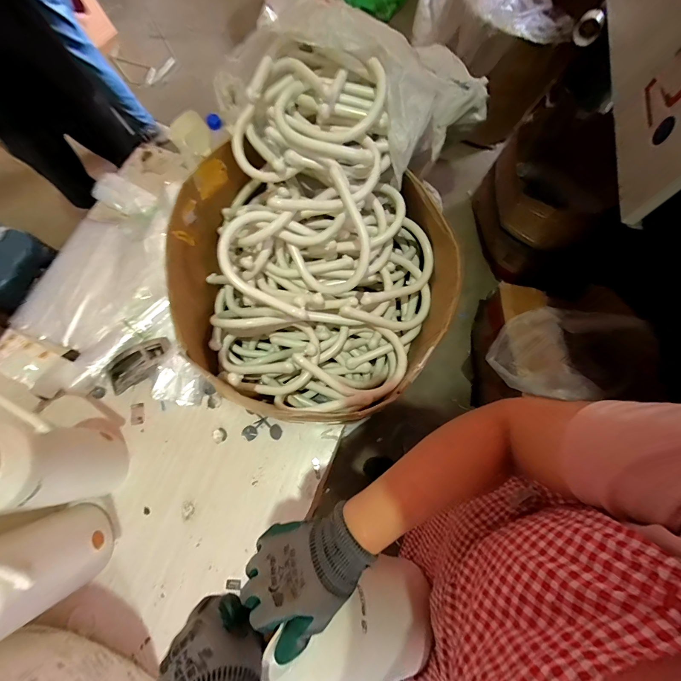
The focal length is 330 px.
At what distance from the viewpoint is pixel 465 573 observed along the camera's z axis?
330mm

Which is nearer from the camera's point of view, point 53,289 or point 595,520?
point 595,520

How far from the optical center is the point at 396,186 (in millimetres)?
754

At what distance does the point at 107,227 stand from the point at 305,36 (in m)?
0.815

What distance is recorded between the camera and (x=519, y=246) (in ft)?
5.105

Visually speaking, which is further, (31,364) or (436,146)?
(436,146)

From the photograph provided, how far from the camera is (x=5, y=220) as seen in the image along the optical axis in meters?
2.013

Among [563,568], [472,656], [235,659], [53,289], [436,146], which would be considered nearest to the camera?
[563,568]

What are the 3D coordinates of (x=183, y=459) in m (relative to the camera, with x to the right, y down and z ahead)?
(-0.404, 0.304, 0.854)

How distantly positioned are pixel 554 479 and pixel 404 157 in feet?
2.106

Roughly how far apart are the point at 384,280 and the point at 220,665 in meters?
0.674

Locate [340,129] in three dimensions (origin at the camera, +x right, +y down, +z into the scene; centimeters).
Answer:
(0.0, -42.9, 67.6)

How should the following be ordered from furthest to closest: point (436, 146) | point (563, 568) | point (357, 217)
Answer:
1. point (436, 146)
2. point (357, 217)
3. point (563, 568)

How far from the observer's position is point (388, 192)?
74.5 cm

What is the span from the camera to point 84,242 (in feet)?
3.422

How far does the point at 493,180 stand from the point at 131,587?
2088 mm

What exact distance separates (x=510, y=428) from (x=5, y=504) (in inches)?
31.77

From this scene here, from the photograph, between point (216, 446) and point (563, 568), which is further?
point (216, 446)

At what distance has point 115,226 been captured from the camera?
104.0 centimetres

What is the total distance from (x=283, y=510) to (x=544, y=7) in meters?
2.781

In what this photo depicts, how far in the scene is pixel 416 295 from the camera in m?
0.824

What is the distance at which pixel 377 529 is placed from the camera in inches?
13.53

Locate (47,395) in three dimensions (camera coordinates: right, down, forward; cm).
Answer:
(-76.8, 14.4, 87.4)
